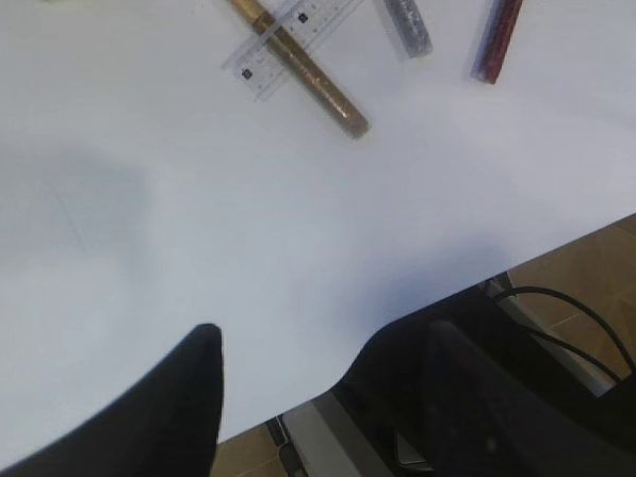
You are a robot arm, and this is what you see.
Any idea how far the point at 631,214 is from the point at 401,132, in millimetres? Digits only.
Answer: 191
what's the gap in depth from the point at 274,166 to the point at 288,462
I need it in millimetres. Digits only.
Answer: 617
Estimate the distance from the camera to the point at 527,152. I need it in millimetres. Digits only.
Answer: 377
